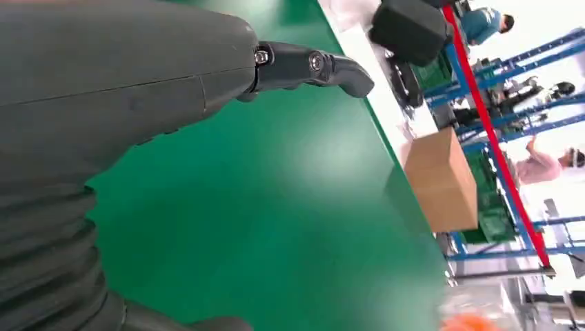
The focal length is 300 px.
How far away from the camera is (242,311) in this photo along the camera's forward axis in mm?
322

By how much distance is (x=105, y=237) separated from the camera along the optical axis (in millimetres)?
240

